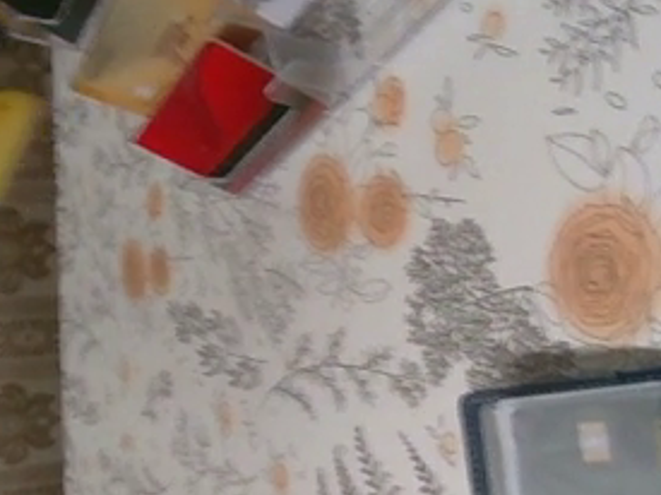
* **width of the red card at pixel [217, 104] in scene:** 3.5 cm.
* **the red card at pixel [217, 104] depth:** 38.6 cm.
